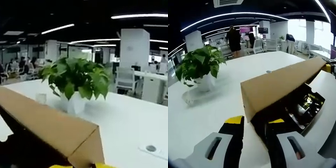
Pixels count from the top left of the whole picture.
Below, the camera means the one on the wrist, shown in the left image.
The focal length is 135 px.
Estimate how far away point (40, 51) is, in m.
5.783
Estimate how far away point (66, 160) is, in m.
0.095
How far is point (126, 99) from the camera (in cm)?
102.2
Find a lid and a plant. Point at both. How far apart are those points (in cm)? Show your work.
Lid: at (44, 124), depth ≈ 13.0 cm
Plant: at (76, 82), depth ≈ 64.0 cm
Difference in the image plane ≈ 10.9 cm
Depth difference = 64.0 − 13.0 = 51.0 cm
Straight-line distance = √(difference in the image plane² + depth difference²) = √(10.9² + 51.0²) = 52.2 cm
